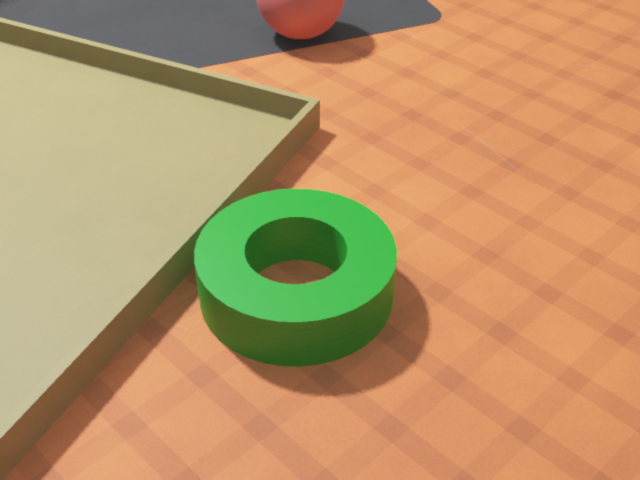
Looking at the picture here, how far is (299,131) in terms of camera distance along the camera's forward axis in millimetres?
326

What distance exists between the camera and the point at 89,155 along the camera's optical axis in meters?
0.32

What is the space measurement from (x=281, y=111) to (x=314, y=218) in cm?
9.0

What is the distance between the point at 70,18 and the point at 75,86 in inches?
3.00

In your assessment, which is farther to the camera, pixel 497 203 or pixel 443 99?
pixel 443 99

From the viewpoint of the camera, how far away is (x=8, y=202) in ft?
0.98

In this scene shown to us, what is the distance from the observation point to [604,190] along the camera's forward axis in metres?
0.31

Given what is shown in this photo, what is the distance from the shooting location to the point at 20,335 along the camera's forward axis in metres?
0.25

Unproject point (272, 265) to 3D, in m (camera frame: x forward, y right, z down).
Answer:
(0.279, -0.016, 0.009)

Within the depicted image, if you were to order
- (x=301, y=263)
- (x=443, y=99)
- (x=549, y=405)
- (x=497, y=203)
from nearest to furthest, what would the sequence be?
(x=549, y=405), (x=301, y=263), (x=497, y=203), (x=443, y=99)

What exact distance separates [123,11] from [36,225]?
178mm

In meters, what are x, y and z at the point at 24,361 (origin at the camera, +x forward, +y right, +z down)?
(0.242, -0.086, 0.036)

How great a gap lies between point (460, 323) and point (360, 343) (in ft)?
0.11

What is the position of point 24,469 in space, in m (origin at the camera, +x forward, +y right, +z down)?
(0.217, -0.078, 0.060)

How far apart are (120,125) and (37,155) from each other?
0.04m

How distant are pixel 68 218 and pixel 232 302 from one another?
87mm

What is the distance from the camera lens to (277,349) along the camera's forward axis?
0.789 feet

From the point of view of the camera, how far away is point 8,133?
33.4 centimetres

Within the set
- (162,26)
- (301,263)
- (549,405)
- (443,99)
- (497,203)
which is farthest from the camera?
(162,26)

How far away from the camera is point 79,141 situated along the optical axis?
330 mm

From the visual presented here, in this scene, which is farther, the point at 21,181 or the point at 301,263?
the point at 21,181

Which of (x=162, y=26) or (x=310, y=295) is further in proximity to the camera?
(x=162, y=26)

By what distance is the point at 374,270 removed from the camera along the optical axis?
0.817 ft
